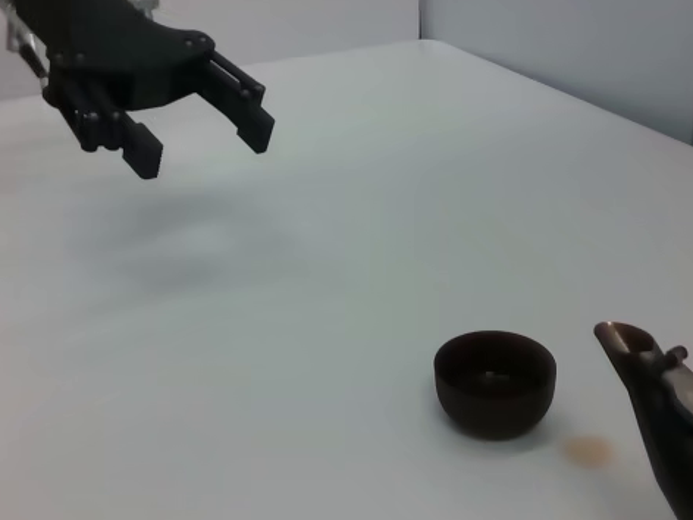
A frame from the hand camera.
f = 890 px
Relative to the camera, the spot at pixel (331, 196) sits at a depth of sixty-one centimetres.
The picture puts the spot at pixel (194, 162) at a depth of sixty-seven centimetres.
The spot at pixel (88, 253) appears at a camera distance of fifty-four centimetres.
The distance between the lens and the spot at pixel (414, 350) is forty-four centimetres.
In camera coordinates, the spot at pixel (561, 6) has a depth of seventy-seven centimetres.
